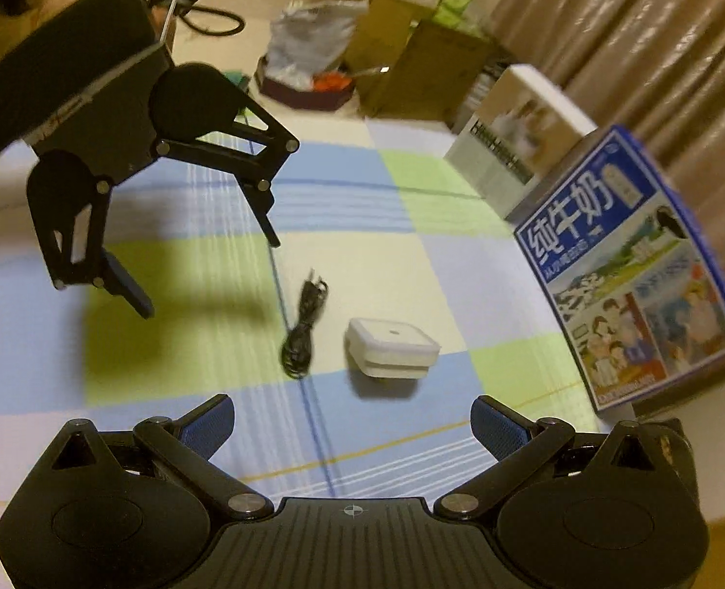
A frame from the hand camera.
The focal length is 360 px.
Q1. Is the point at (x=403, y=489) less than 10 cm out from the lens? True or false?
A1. False

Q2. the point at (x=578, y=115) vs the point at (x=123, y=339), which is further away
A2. point at (x=578, y=115)

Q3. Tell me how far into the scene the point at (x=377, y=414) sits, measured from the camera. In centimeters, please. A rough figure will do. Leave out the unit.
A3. 27

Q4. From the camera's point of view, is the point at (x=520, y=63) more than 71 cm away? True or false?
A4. True

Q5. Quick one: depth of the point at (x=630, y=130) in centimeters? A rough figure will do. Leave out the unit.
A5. 91

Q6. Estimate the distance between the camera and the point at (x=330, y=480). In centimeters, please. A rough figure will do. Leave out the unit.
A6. 23

